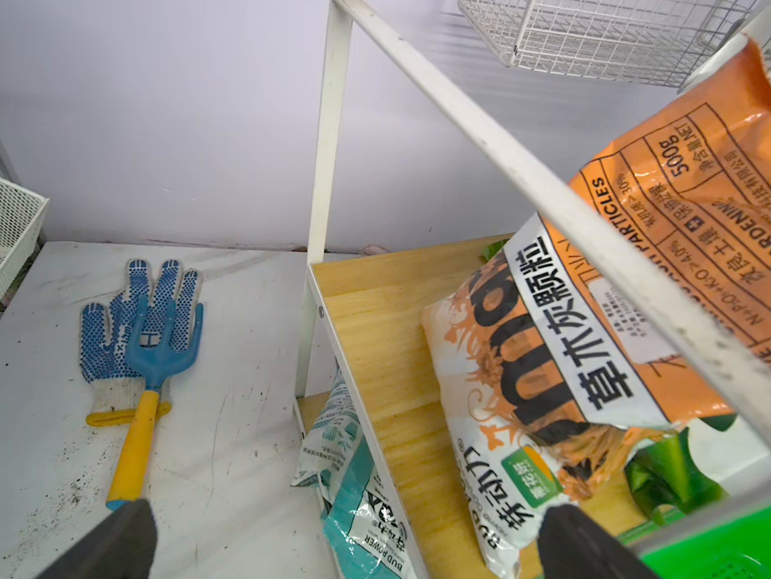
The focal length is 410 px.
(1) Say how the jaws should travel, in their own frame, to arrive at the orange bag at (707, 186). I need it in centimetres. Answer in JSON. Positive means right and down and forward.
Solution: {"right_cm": 13.3, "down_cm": -5.3, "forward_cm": 9.2}
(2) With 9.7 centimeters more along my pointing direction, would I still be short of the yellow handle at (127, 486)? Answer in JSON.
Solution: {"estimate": true}
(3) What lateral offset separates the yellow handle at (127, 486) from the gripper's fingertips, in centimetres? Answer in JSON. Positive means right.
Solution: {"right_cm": -19.4}
